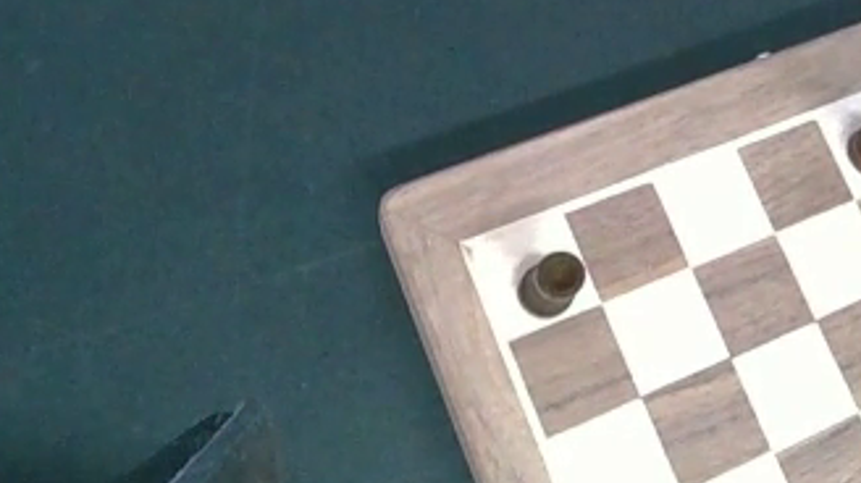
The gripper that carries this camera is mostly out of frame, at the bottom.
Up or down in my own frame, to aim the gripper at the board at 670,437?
down
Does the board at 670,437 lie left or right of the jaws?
right
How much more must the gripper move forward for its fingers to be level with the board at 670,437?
16.0 centimeters
